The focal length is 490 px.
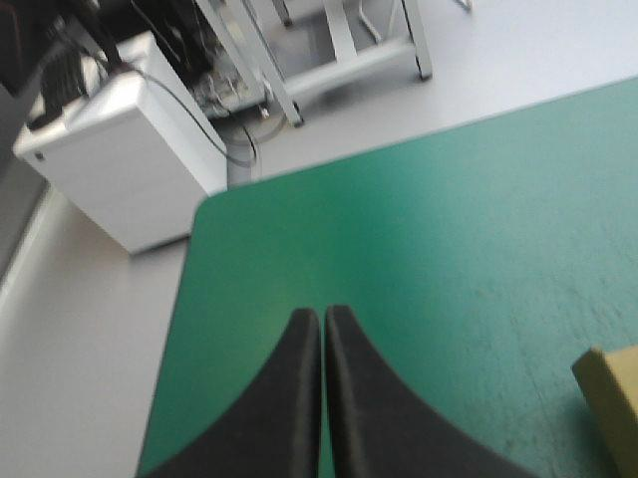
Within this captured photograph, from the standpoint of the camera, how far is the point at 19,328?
2.030m

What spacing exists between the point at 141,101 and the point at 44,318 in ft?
3.416

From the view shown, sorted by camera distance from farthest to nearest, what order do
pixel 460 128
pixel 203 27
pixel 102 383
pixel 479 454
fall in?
pixel 203 27 → pixel 102 383 → pixel 460 128 → pixel 479 454

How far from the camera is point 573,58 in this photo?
1.805 metres

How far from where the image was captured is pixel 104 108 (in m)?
1.599

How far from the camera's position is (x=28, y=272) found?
2272mm

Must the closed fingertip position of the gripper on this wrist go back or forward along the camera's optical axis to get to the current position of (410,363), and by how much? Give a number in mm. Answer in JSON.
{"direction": "forward", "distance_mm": 309}

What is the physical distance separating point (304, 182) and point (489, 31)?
1.803m

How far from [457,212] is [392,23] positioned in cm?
216.2

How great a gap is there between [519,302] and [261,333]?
0.820ft

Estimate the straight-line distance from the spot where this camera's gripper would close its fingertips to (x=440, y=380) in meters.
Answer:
0.326

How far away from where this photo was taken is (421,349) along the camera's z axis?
1.425ft

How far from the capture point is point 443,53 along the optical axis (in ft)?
6.984

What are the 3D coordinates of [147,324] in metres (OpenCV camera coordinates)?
(-0.604, 0.396, 1.782)

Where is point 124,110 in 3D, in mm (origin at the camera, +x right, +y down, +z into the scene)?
(-598, -328, 1554)

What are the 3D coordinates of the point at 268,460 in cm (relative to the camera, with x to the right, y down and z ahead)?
(-0.6, 3.0, 6.1)

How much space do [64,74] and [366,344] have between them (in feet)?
6.085

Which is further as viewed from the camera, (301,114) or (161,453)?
(301,114)

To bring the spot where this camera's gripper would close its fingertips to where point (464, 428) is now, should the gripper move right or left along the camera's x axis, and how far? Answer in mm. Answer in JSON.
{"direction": "right", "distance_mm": 112}

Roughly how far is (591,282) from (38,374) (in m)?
1.945

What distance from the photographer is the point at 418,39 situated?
191.7 cm

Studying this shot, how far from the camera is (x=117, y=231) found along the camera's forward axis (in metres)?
1.922

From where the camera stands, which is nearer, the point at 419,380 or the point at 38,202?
the point at 419,380

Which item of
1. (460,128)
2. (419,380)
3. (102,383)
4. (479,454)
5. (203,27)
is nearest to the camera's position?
(479,454)

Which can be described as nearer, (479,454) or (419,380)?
(479,454)

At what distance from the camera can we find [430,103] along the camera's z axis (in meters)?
1.938

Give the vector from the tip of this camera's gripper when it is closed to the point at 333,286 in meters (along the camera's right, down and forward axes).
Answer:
(0.017, 0.044, 0.393)
